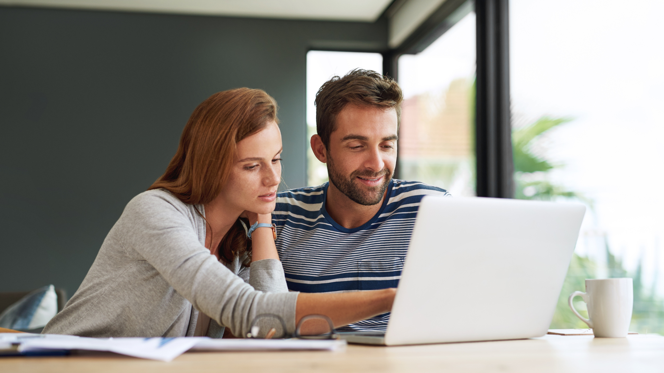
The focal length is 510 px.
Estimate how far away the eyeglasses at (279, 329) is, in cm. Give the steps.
Edges: (250, 326), (333, 326)
Actual size ≈ 15.5 cm
Size in the image = 333 - 250 = 83 px
Depth = focal length × actual size / size in the image = 510 × 15.5 / 83 = 95.2 cm
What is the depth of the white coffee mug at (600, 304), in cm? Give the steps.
Edges: (568, 304), (632, 304)
Actual size ≈ 13.7 cm
Size in the image = 632 - 568 = 64 px
Depth = focal length × actual size / size in the image = 510 × 13.7 / 64 = 109.2 cm
